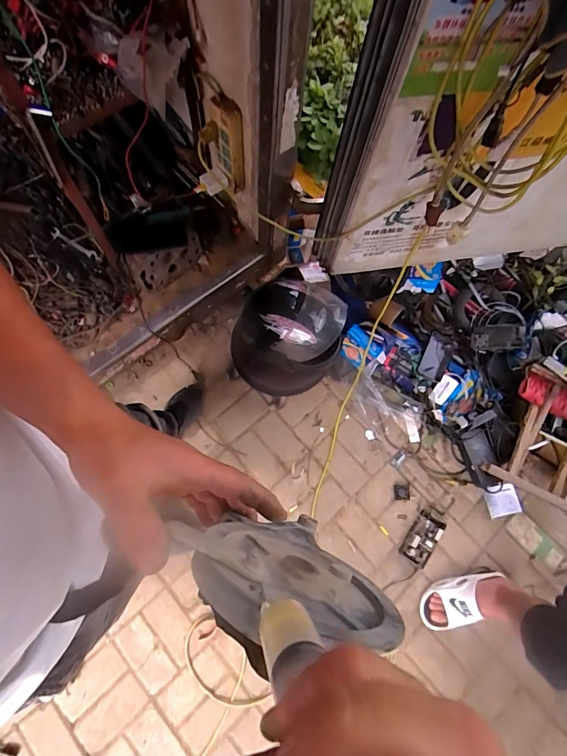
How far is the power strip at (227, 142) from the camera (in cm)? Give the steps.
Edge pixels: (226, 95), (233, 192)
True size ≈ 24.0 cm
Apparent size = √((233 − 226)² + (192 − 95)²) = 97 px
Focal length ≈ 390 px
Depth = focal length × true size ÷ apparent size = 390 × 24.0 ÷ 97 = 96.5 cm
